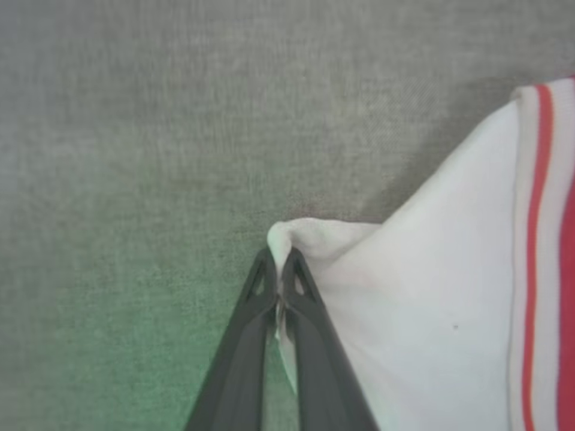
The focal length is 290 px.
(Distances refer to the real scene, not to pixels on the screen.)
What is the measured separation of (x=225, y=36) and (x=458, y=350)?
0.143m

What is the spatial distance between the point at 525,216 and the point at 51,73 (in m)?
0.176

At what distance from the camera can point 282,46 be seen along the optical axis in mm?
109

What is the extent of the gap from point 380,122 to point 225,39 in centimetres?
6.4

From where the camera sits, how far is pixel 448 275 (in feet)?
0.344

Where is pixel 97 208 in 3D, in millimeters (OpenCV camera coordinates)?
(-65, -2, 99)

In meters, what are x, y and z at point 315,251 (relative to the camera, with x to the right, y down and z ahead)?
(0.010, 0.012, 0.099)

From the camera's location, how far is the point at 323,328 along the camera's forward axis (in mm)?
67

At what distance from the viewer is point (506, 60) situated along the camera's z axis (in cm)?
12.0

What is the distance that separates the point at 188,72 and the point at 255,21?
0.031 metres

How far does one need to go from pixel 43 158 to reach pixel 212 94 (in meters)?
0.062

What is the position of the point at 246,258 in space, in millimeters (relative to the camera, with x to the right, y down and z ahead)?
(-14, 15, 102)

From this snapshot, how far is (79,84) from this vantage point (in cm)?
10.1

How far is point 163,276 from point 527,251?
13.1 cm

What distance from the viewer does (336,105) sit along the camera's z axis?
109mm

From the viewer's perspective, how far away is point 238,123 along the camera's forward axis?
105mm

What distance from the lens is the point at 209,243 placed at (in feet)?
0.331

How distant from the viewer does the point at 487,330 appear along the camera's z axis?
0.351 ft
